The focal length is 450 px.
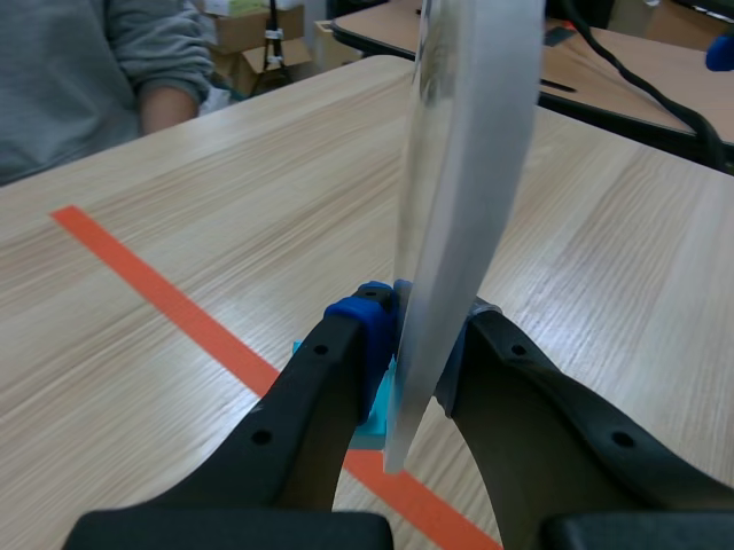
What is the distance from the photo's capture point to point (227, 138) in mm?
466

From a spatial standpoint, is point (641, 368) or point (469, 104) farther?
point (641, 368)

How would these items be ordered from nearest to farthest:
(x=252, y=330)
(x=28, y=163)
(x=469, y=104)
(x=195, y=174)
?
(x=469, y=104), (x=252, y=330), (x=195, y=174), (x=28, y=163)

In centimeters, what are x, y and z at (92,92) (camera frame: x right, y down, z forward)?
(-38.6, -26.7, 61.8)

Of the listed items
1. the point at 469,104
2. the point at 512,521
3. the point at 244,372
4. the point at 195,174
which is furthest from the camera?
the point at 195,174

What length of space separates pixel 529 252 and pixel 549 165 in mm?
160

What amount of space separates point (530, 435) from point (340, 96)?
54.8 cm

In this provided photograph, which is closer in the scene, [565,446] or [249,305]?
[565,446]

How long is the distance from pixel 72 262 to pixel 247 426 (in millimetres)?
318

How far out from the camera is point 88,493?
21.5 cm

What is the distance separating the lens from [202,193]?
394mm

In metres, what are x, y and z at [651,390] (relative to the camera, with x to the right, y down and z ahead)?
(0.181, 0.068, 0.287)

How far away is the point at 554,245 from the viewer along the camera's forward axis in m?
0.39

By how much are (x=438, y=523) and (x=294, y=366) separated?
17.1 cm

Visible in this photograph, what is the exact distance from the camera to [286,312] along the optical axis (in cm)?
30.7

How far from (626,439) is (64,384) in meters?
0.28

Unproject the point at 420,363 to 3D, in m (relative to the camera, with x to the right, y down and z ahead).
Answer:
(0.010, 0.016, 0.092)

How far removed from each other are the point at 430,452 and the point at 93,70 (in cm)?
67.2

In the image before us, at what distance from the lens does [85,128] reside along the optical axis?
0.60 meters

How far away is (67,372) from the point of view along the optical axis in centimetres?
25.9

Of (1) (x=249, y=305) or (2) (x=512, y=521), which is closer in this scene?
(2) (x=512, y=521)

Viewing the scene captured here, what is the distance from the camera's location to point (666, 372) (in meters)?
0.30

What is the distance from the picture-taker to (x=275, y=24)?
1818mm
